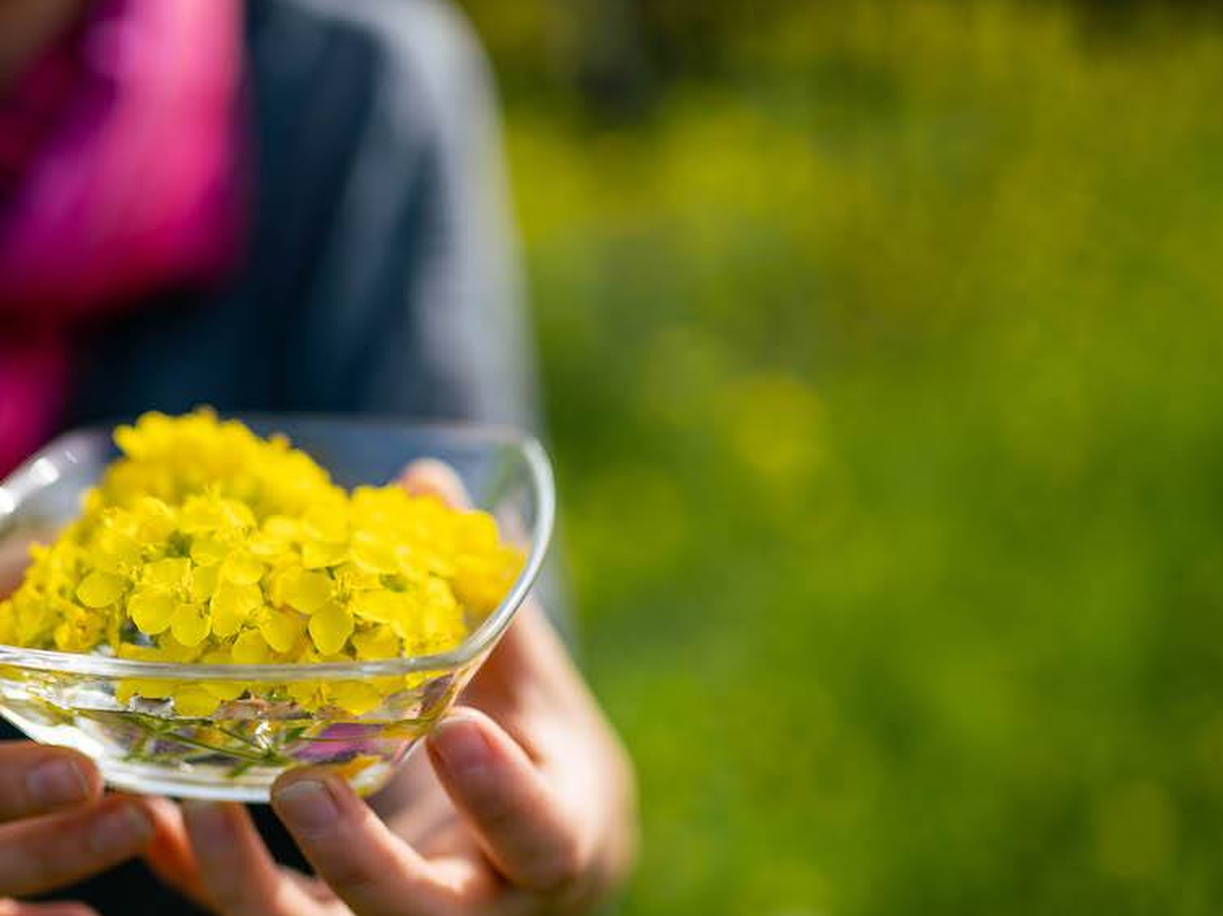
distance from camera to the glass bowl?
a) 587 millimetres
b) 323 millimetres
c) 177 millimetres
a)
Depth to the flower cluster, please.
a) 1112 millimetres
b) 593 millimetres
b)
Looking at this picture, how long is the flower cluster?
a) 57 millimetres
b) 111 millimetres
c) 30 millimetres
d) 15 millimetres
b)
